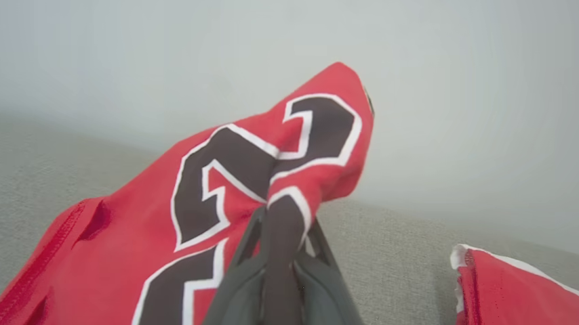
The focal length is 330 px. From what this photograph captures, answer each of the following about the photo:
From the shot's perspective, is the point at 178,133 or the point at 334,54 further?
the point at 178,133

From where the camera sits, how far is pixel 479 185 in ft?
1.477

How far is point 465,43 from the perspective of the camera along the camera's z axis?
38.7 centimetres

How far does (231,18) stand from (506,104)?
1.146ft

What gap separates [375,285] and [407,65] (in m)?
0.282

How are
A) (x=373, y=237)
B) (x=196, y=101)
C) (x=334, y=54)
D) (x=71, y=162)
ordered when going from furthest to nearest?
(x=196, y=101) → (x=334, y=54) → (x=71, y=162) → (x=373, y=237)

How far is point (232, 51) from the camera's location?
459 millimetres

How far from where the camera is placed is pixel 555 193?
427 mm

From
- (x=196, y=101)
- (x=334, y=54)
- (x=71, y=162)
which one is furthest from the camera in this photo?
(x=196, y=101)

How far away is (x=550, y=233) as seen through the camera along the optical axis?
1.484 feet

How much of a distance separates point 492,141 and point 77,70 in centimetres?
60.0

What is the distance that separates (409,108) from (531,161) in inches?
6.73

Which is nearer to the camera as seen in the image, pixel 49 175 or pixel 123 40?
pixel 49 175

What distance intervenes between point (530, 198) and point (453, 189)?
0.099 meters

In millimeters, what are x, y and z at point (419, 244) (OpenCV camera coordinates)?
(115, 73, 287)

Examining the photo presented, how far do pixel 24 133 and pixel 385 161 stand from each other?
1.481 ft

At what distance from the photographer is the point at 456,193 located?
0.463m

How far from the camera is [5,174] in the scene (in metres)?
0.311

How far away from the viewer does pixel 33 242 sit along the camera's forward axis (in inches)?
9.44

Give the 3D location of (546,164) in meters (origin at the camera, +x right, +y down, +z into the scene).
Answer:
(0.327, 0.002, 0.416)

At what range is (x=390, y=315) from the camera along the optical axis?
0.699ft

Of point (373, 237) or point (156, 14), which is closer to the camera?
point (373, 237)

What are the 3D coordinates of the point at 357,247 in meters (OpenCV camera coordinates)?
(0.057, 0.071, 0.273)
